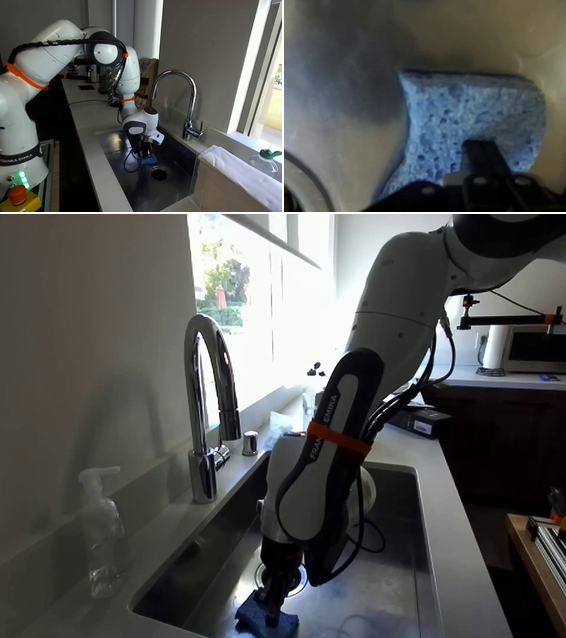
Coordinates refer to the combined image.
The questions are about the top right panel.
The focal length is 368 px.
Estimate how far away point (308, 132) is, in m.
0.17
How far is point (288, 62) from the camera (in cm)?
15.0
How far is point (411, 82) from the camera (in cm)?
15.9
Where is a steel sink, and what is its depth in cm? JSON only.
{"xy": [439, 10], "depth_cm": 15.5}
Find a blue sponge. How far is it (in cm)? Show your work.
Position in the image: (449, 121)
Edges: (408, 135), (541, 141)
Size in pixels = sqrt((541 - 408)^2 + (141 - 135)^2) = 133 px
True size ≈ 6.5 cm
Depth = focal length * true size / size in pixels = 368 * 6.5 / 133 = 18.0 cm
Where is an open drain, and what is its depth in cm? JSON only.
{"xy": [317, 191], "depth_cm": 17.9}
